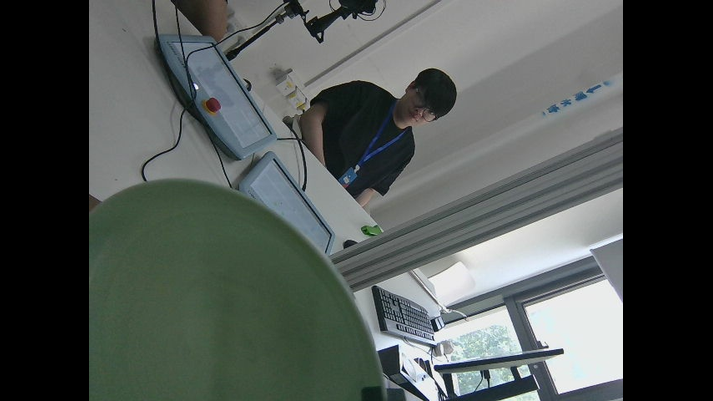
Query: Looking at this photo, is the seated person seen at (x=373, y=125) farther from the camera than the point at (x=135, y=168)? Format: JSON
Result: {"value": true}
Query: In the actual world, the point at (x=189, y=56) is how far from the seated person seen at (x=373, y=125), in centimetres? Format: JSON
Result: {"value_cm": 90.1}
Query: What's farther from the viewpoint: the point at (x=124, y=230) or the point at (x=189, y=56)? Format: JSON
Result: {"value": "point at (x=189, y=56)"}
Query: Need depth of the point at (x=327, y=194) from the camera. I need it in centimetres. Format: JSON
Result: {"value_cm": 124.1}
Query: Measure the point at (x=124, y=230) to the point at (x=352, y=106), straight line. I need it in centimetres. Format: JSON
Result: {"value_cm": 146.4}
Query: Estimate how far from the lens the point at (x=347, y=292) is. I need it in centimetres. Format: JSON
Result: {"value_cm": 19.2}
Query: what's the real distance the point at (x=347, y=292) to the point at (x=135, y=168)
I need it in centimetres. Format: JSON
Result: {"value_cm": 57.5}
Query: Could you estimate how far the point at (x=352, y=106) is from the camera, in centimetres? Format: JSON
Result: {"value_cm": 158.8}
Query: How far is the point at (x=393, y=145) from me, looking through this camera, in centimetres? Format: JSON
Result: {"value_cm": 171.9}
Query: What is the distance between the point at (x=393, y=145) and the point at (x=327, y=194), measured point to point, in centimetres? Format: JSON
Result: {"value_cm": 58.8}
